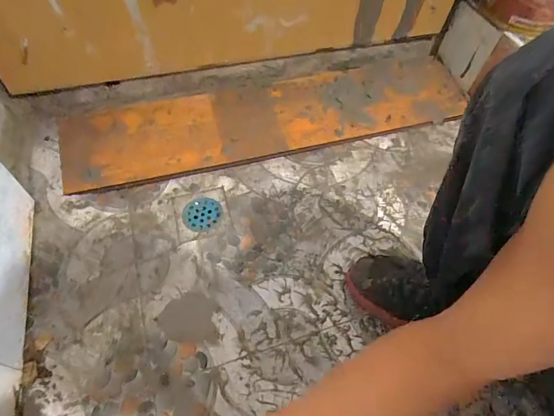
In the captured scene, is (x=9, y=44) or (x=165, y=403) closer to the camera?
(x=165, y=403)

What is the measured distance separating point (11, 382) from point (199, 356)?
0.241m

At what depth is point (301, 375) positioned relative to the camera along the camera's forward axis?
0.529 meters

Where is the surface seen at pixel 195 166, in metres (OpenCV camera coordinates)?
(-0.163, -0.082, 0.716)

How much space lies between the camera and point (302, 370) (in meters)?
0.533

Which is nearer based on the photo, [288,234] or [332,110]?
[288,234]

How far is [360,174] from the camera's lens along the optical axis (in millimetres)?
740

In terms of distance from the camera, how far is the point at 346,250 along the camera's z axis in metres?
0.646

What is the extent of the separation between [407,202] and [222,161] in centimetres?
37.7

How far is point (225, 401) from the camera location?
509 millimetres

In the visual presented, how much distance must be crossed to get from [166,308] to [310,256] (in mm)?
258

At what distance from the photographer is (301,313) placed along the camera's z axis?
582mm

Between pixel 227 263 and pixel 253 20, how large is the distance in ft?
1.561

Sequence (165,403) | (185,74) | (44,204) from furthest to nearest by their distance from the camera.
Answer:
(185,74) > (44,204) > (165,403)

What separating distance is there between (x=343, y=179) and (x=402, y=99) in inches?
11.03

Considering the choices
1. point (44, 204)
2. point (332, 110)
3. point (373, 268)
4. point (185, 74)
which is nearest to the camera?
point (373, 268)

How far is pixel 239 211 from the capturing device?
68.8 cm

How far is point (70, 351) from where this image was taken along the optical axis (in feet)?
1.725

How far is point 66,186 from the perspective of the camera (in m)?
0.666

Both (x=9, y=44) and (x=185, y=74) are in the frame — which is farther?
(x=185, y=74)

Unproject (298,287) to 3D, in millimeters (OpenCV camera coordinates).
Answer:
(37, 135, 605)

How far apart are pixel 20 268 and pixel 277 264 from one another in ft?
1.337

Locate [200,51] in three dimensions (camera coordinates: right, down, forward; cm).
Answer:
(-15.8, -32.5, 74.3)
